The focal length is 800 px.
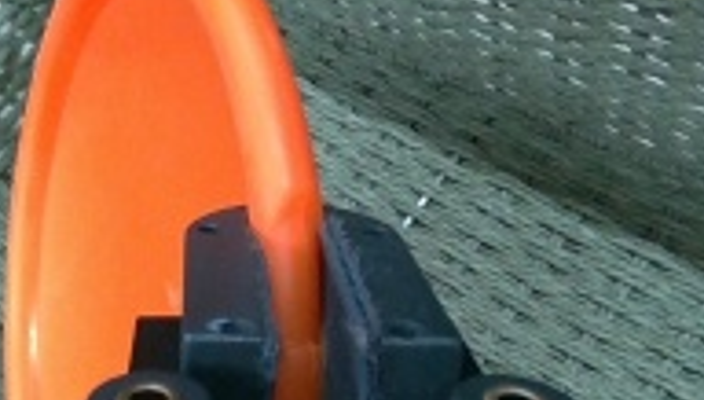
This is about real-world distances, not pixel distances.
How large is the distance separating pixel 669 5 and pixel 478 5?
0.216 feet

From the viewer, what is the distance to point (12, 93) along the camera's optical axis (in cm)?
35.4

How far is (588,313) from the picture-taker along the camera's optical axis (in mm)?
290

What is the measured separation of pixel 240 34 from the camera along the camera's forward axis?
0.114 metres

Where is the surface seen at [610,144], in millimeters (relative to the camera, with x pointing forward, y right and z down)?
(311, 91, -20)

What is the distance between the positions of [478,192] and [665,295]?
0.237 feet

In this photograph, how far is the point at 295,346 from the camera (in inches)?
3.61

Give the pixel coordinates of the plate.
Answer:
[152,192]

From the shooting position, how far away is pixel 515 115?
1.072 feet

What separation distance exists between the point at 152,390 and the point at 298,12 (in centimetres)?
31.6

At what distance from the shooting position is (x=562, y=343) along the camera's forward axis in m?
0.288

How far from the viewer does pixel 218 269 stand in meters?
0.087

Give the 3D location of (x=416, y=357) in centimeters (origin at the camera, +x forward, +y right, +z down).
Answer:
(7.4, 0.5, 1.4)

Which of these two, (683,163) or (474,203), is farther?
(474,203)

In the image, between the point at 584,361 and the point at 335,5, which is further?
the point at 335,5

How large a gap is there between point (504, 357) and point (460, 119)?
0.097 meters

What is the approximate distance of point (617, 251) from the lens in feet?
0.978

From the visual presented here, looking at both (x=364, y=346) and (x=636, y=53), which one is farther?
(x=636, y=53)
